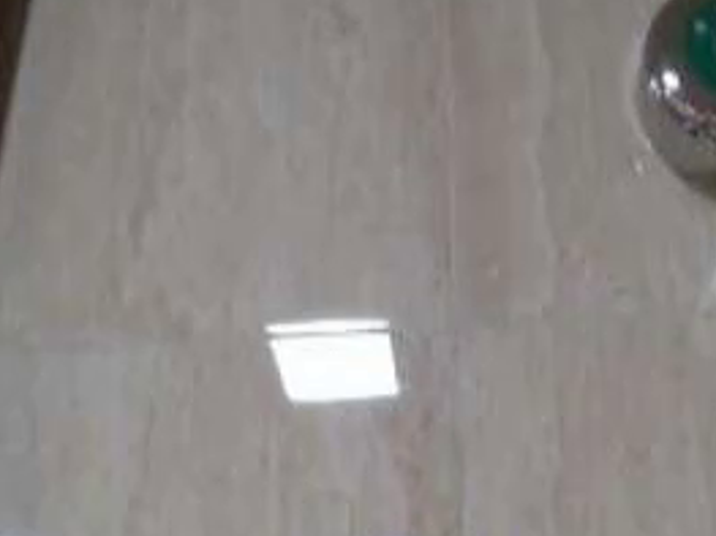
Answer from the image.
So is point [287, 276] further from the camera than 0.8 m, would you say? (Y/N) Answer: N.
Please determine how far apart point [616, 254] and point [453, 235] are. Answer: 0.079 m
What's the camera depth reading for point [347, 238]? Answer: Roughly 0.446 m from the viewpoint.
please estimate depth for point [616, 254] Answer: Point [616, 254] sits about 0.422 m away.
